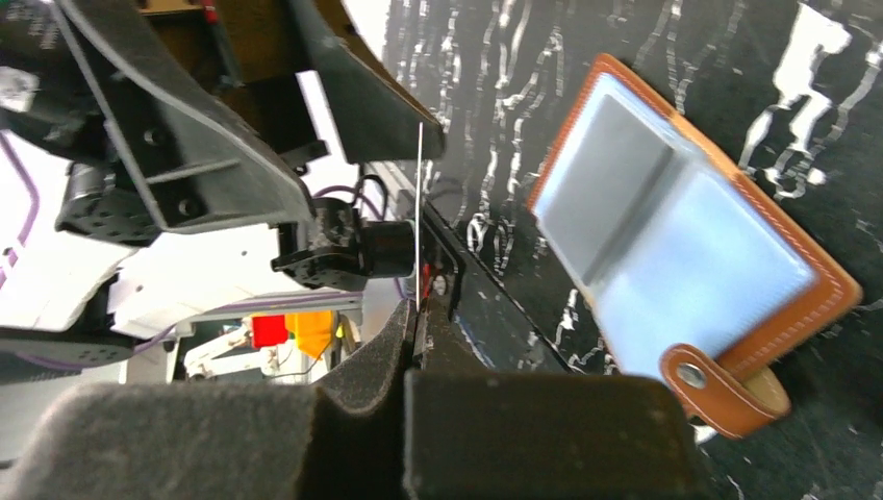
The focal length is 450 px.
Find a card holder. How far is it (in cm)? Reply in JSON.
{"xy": [709, 281], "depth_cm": 17.0}
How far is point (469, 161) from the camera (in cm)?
39.2
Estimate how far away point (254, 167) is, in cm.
15.9
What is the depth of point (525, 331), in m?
0.320
